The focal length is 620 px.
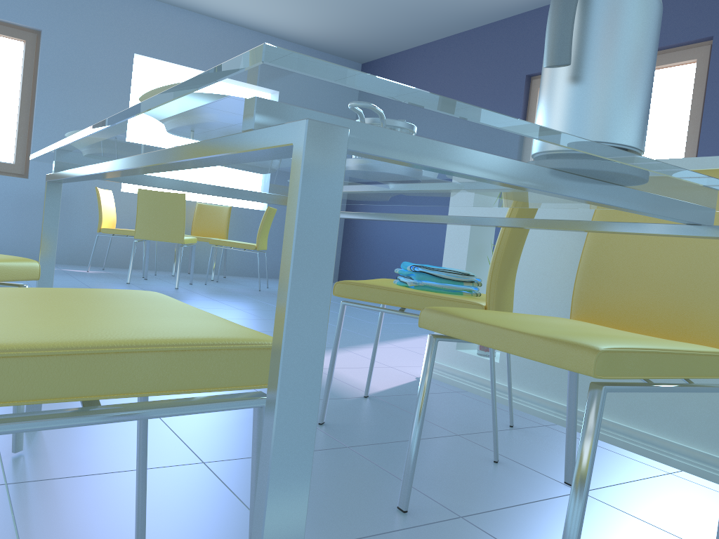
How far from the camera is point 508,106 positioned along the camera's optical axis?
514cm

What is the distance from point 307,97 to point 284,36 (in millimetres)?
6388

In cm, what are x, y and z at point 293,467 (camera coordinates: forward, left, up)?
(40, 4, -13)

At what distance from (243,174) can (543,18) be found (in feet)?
14.9

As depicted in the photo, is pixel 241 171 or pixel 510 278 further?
pixel 510 278

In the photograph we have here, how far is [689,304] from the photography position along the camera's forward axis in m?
1.11

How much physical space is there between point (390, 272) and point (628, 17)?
570 cm

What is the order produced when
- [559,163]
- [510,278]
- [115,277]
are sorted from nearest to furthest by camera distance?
1. [559,163]
2. [510,278]
3. [115,277]

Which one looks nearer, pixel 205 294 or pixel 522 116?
pixel 205 294

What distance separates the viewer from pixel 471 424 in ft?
5.87

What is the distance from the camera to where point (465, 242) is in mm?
2301

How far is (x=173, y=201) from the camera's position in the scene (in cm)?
453

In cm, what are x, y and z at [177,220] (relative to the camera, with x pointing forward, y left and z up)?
(457, 133, 36)

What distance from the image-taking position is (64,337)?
500 mm

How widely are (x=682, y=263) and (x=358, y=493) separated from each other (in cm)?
74

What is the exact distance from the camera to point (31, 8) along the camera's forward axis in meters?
5.21

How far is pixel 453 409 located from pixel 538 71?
3745 millimetres

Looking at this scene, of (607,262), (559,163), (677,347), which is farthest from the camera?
(607,262)

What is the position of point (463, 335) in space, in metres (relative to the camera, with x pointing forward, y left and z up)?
(1.03, -0.17, -0.11)

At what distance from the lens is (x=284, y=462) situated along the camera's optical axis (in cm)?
40

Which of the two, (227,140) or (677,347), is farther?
(677,347)

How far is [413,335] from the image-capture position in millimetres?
3488

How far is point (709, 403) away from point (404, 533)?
939 mm
